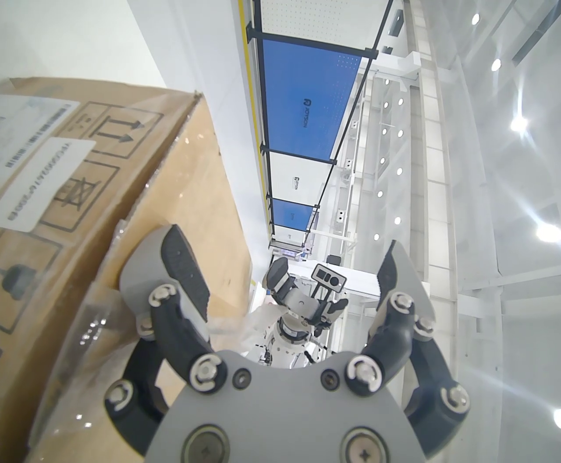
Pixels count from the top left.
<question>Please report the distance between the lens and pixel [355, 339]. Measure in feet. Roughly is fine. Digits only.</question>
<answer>21</answer>
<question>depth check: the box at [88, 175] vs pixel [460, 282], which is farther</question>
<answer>pixel [460, 282]</answer>
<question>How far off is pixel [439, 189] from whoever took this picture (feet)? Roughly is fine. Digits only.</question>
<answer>16</answer>
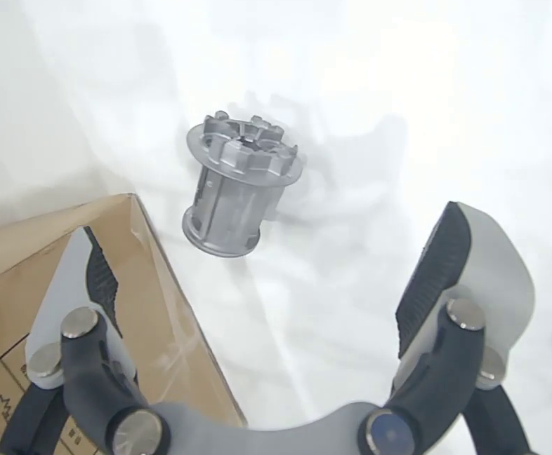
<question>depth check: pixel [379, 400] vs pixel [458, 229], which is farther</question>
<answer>pixel [379, 400]</answer>
